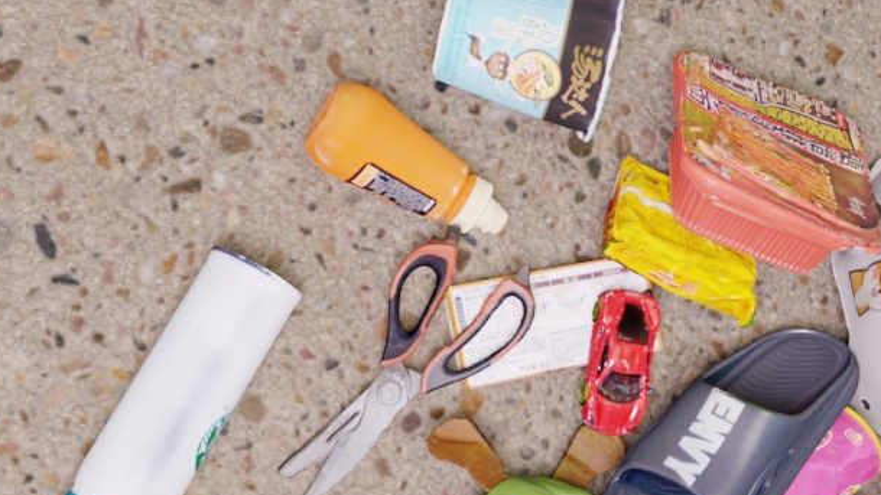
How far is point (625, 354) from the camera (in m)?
0.94
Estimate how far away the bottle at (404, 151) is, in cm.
93.0
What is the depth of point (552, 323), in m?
0.96
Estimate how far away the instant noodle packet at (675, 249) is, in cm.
97.9
